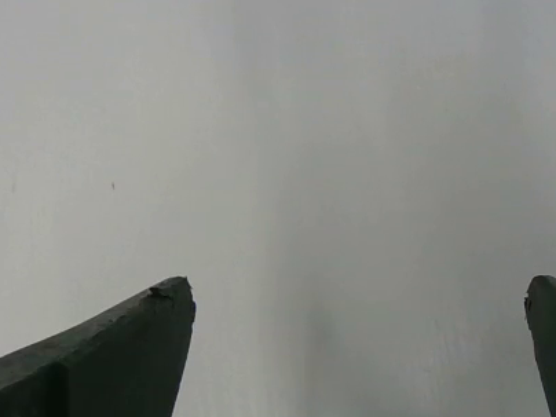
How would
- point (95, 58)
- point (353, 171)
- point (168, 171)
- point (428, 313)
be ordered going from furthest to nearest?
point (95, 58) → point (168, 171) → point (353, 171) → point (428, 313)

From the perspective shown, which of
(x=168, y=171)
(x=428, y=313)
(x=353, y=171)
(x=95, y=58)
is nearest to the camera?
(x=428, y=313)

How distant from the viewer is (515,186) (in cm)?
26.1

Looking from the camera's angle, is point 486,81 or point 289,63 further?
point 289,63

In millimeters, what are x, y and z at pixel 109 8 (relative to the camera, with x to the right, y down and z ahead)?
(-99, -119, 373)

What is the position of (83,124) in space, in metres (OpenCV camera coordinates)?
(-0.107, -0.047, 0.353)

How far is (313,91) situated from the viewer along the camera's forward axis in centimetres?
31.1

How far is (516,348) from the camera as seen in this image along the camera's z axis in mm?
241

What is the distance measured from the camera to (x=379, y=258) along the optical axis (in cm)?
27.3

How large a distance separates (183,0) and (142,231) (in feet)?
0.456

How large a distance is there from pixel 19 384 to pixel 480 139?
0.773 feet

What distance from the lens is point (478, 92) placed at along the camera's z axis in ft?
0.923

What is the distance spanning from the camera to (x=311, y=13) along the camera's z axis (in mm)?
326

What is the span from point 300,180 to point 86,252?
0.120 meters

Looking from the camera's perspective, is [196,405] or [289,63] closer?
[196,405]

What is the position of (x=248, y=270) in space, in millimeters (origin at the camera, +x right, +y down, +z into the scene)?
(-13, 30, 293)

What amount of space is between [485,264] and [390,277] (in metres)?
0.043

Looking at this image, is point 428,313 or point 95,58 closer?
point 428,313

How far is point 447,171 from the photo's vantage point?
0.275 metres

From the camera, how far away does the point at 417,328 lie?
0.845 feet

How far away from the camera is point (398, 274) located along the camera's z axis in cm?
26.8

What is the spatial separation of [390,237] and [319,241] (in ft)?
0.111

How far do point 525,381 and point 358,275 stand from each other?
86mm
